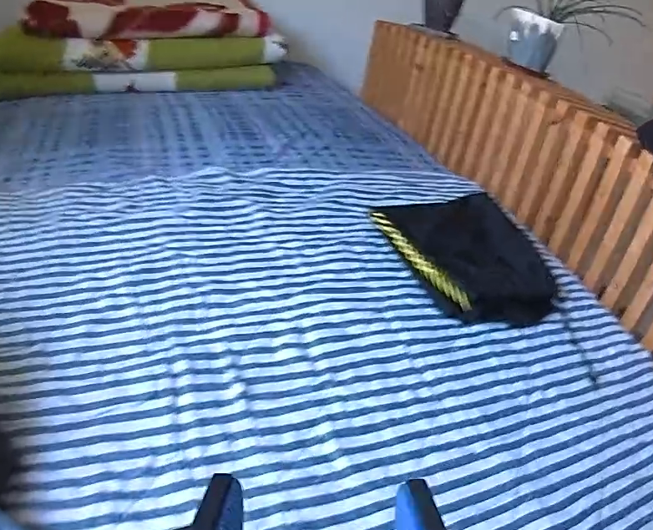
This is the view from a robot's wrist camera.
(1) Which is farther out, the surface at (119,418) or the surface at (288,107)? Reply in plain English.
Solution: Checking the surface at (119,418) against the surface at (288,107), the farther from the camera turns out to be the surface at (288,107).
(2) does the surface at (53,107) sit closer to the lens than the striped bedspread near (234,386) does
Solution: No.
(3) Of the surface at (633,21) and the surface at (417,94), which sits deeper in the scene? Reply in plain English.
Solution: Between the surface at (633,21) and the surface at (417,94), the one lying at greater depth is the surface at (633,21).
(4) what depth is the surface at (14,108) at
A rough figure will do. Reply in plain English.
Solution: The depth at the surface at (14,108) is 121 cm.
(5) Measure how far the striped bedspread near (234,386) and the surface at (288,107) are from each other. A rough figure will do. Reply in plain English.
Solution: The distance from the striped bedspread near (234,386) to the surface at (288,107) is 107 cm.
(6) How far off is the surface at (587,71) from whoever took this picture? A rough figure will do. Reply in plain English.
Solution: The surface at (587,71) appears at a camera distance of 254 cm.
